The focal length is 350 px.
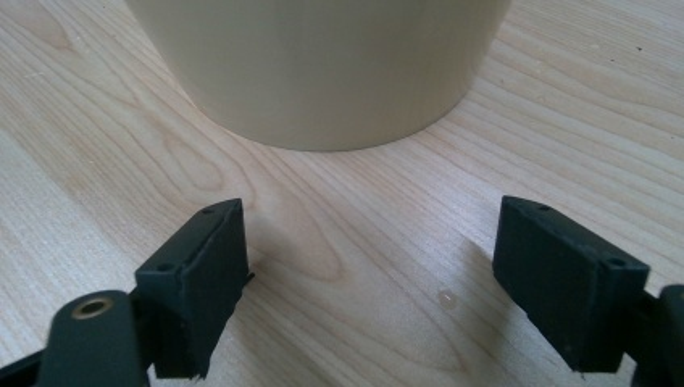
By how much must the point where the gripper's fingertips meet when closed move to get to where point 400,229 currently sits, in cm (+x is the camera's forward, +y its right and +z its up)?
(-0.2, 1.0, -0.5)

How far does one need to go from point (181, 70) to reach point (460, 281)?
10.9 cm

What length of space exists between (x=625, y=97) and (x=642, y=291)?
11.3 centimetres

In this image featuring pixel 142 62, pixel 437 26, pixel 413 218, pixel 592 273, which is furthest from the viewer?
pixel 142 62

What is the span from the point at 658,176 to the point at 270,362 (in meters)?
0.14

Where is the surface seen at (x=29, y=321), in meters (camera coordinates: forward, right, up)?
(0.097, -0.086, -0.036)

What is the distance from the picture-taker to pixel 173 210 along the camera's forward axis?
0.373ft

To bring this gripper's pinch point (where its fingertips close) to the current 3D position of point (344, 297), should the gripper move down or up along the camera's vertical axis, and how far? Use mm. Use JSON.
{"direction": "down", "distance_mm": 23}

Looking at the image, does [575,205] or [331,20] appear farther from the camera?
[575,205]

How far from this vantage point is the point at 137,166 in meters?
0.12

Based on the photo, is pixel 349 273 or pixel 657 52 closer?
pixel 349 273

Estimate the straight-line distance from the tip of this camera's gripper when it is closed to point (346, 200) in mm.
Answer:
9

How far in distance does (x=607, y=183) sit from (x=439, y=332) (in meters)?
0.08

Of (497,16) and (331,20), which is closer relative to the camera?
(331,20)

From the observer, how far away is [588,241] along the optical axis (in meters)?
0.07

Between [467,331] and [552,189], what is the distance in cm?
5.8

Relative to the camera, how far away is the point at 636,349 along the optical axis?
0.200 feet

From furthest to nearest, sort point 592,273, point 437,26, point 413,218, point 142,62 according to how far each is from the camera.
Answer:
point 142,62
point 413,218
point 437,26
point 592,273

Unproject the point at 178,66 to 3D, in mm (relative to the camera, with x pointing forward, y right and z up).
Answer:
(112, -52, 40)

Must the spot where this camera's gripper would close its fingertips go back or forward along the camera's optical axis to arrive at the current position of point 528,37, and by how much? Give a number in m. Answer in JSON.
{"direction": "forward", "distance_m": 0.044}

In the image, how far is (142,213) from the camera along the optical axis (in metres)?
0.11

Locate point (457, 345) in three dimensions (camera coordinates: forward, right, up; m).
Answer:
(0.094, 0.031, -0.041)

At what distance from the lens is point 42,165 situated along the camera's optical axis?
0.12m

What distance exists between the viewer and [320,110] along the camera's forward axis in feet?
0.35

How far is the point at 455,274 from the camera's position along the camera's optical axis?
0.10m

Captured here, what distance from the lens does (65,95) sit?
13.8 centimetres
